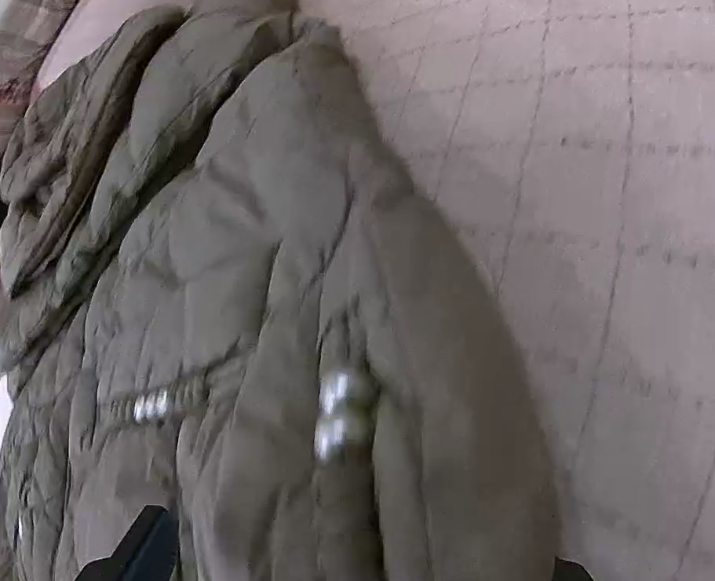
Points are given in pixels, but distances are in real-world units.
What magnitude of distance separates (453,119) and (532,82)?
3.7 cm

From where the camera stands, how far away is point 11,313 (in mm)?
375

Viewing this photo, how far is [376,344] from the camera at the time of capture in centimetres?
11.0

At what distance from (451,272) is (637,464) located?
65 millimetres

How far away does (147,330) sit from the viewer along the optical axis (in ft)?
0.671

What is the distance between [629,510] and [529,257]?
76mm

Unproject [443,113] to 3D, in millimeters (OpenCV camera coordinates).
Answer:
(36, -75, 190)

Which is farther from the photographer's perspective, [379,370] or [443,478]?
[379,370]

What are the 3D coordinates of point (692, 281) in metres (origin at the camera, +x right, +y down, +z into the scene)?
(0.084, -0.006, 0.100)

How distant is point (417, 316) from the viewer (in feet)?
0.357

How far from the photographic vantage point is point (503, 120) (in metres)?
0.166

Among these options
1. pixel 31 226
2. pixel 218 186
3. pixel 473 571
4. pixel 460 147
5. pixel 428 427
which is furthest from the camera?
pixel 31 226

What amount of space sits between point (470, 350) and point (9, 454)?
442mm

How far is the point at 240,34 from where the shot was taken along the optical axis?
0.857 ft

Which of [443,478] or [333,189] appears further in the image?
[333,189]

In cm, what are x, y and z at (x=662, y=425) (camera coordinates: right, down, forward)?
(7.2, 2.8, 9.3)

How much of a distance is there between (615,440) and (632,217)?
2.38 inches

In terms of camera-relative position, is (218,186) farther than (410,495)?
Yes

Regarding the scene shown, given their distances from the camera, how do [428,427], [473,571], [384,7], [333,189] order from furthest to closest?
[384,7] → [333,189] → [428,427] → [473,571]

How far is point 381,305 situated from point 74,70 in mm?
465

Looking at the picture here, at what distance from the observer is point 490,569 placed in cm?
7.2

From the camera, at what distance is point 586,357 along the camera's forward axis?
0.113 m

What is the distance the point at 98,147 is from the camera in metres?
0.313
